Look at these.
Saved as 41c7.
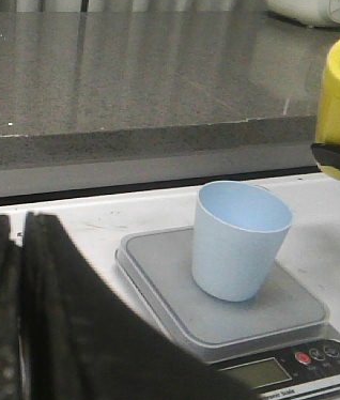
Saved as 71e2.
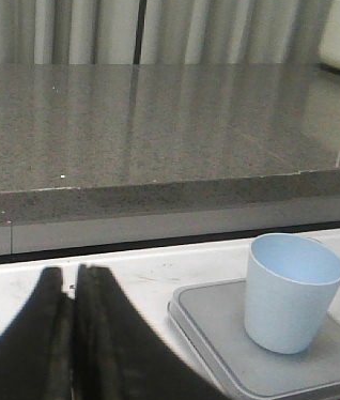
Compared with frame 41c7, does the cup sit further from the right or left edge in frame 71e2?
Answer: left
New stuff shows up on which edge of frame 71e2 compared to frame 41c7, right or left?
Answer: left
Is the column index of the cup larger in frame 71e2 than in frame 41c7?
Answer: yes
